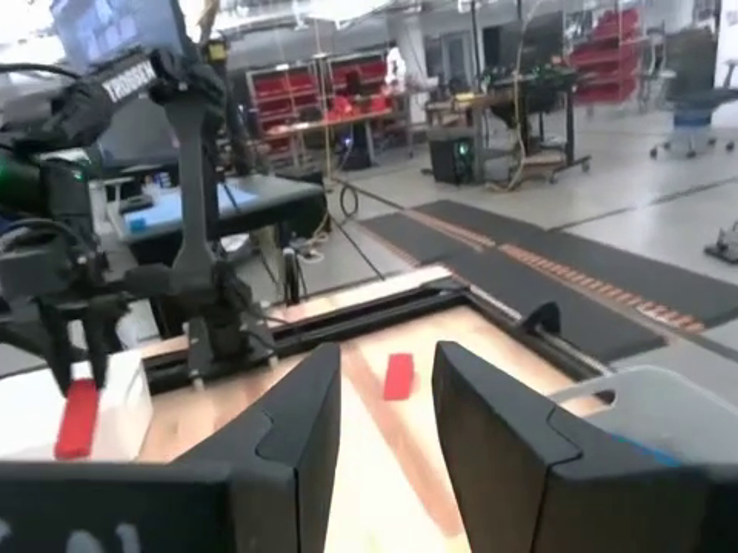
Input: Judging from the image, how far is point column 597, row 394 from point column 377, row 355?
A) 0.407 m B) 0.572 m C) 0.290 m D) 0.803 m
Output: C)
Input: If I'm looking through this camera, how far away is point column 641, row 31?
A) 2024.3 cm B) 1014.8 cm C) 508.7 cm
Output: C)
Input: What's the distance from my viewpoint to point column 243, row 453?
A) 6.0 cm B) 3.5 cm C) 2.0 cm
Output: A)
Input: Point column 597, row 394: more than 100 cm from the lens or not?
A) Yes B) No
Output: B)
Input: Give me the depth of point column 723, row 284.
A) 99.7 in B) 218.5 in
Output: A)
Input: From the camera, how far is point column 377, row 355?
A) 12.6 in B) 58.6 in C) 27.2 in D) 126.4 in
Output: C)
